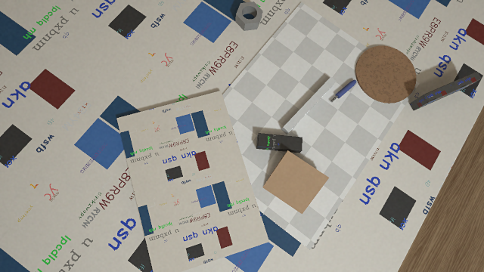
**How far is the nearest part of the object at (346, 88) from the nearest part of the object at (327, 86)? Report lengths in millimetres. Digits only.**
12

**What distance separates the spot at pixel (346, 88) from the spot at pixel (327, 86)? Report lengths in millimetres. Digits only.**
32

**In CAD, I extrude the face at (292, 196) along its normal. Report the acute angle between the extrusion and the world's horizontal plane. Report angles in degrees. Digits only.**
61

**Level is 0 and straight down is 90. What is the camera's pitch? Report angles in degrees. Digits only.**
75

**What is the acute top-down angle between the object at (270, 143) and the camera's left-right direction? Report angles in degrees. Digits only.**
5

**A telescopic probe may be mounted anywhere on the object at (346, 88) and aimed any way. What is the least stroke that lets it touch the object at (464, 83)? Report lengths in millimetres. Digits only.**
92

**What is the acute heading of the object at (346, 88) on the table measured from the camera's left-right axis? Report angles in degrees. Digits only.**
41

